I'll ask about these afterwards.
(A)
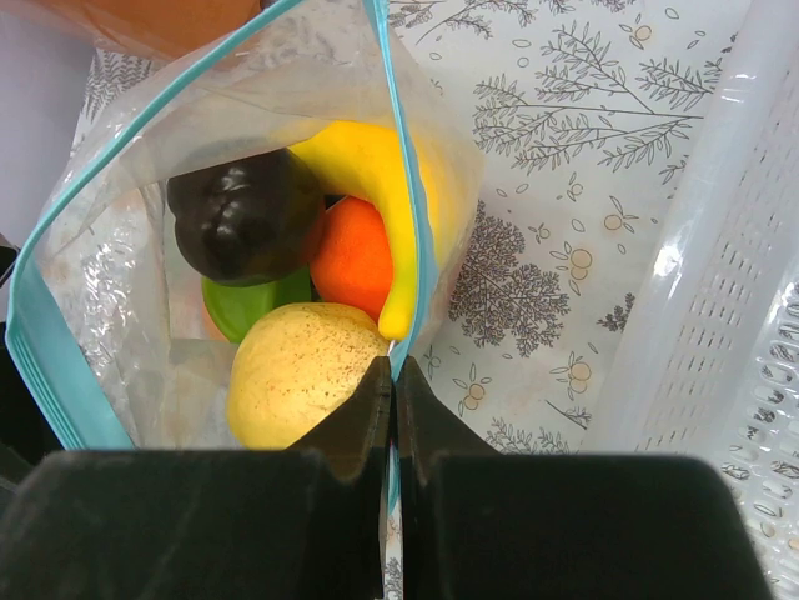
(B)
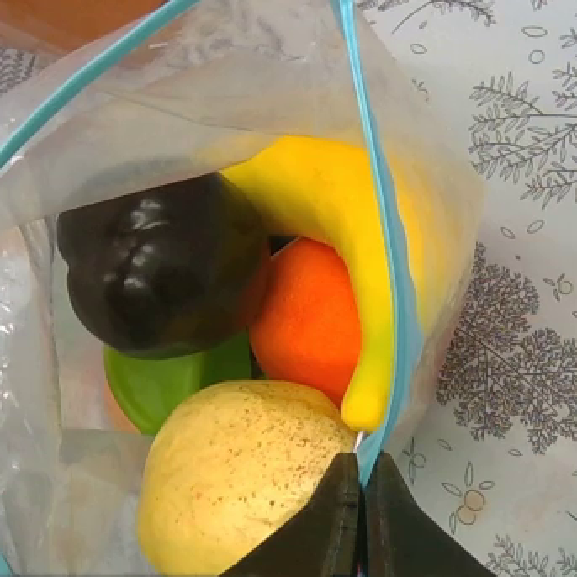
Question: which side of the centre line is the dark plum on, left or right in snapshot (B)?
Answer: left

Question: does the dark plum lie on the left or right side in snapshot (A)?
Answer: left

